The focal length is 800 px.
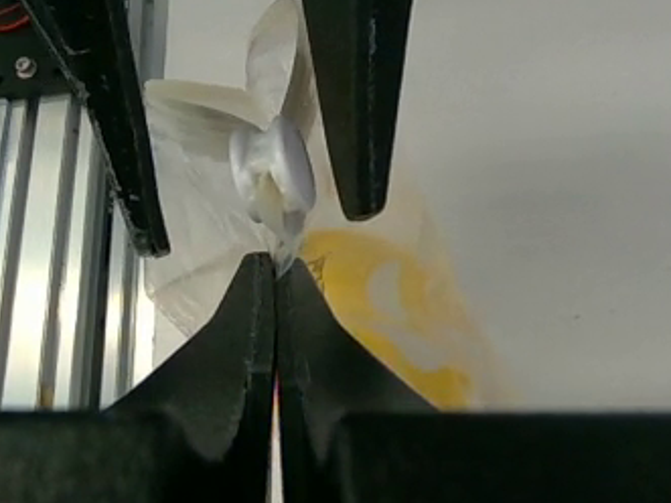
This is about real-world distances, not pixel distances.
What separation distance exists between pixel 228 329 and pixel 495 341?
30.3cm

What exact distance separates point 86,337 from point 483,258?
0.213 metres

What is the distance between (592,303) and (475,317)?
0.184ft

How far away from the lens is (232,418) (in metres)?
0.078

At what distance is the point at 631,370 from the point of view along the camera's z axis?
15.02 inches

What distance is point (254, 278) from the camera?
0.427 ft

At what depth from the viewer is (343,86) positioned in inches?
4.97

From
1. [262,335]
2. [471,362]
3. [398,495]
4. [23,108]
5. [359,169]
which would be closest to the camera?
[398,495]

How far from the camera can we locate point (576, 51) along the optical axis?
17.37 inches

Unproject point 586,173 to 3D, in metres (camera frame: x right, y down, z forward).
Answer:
(0.129, -0.041, 0.417)

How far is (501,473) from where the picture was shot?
3.4 cm

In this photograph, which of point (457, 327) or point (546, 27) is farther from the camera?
point (546, 27)

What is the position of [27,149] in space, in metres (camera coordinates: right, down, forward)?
(-0.189, -0.062, 0.473)

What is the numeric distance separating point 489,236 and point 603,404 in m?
0.095

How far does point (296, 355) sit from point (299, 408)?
1.6cm

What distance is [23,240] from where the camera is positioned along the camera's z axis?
1.473ft

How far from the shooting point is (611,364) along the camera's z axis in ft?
1.259

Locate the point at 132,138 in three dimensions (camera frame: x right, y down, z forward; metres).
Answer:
(-0.030, -0.017, 0.116)

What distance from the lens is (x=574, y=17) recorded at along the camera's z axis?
44.9 centimetres

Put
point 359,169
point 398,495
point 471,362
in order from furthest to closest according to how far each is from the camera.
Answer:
1. point 471,362
2. point 359,169
3. point 398,495

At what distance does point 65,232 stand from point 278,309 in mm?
367

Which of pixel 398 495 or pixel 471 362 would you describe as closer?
pixel 398 495

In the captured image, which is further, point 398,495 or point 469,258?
point 469,258
